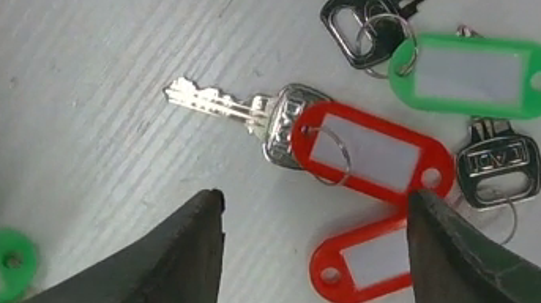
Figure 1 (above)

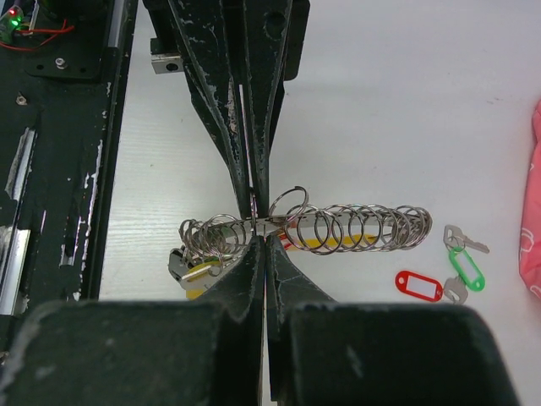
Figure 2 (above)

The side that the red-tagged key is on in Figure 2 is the right.
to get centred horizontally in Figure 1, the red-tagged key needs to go left.
